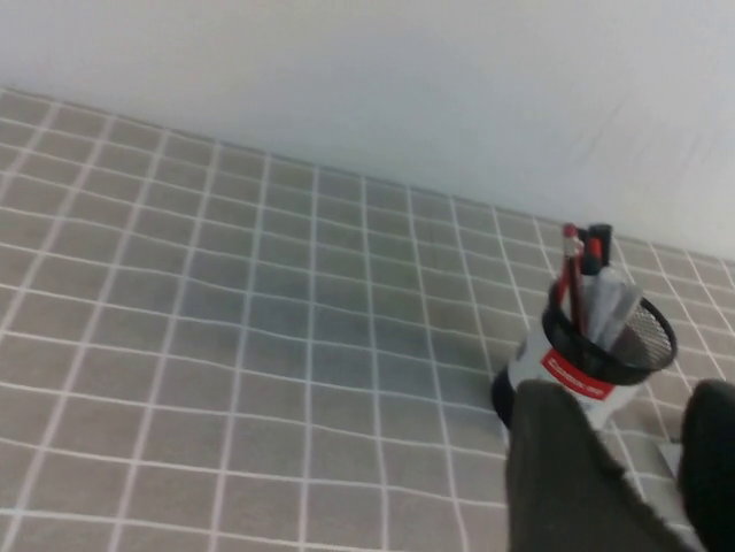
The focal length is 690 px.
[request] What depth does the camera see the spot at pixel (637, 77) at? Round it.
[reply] 66cm
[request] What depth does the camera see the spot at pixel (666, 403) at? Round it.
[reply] 56cm
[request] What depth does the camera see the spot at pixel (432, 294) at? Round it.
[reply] 58cm
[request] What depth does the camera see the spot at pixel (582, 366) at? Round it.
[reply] 43cm
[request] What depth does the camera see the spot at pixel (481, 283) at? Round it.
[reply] 61cm
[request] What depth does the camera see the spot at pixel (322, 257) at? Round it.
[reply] 58cm
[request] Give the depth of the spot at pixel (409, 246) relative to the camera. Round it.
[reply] 63cm
